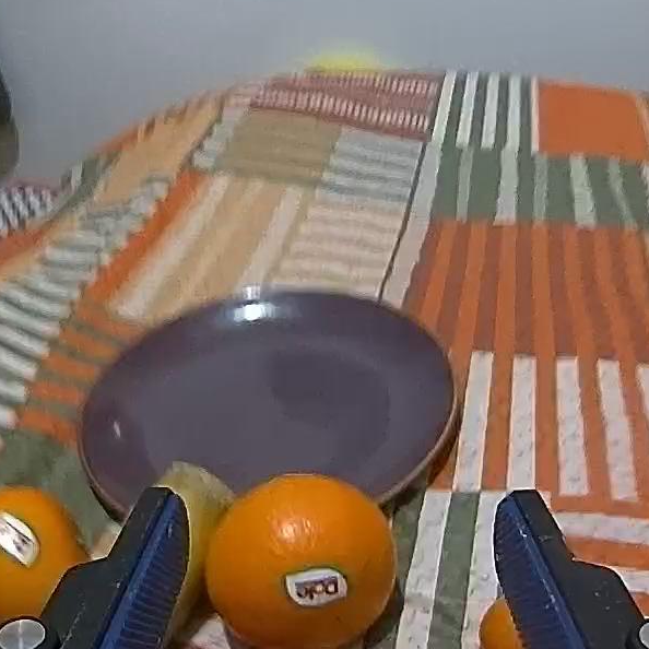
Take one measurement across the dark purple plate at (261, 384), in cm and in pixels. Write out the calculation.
True span ≈ 19.4 cm
Edges: (84, 406), (454, 388)
Span in pixels = √((454 - 84)² + (406 - 388)²) = 370 px
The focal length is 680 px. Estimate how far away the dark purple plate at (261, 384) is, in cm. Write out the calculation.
Depth = focal length · true span / span in pixels = 680 · 19.4 / 370 = 35.7 cm
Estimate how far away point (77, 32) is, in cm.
138.8
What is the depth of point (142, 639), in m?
0.087
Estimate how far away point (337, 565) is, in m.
0.202
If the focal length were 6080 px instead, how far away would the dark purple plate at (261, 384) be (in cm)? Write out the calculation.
Depth = focal length · true span / span in pixels = 6080 · 19.4 / 370 = 318.8 cm
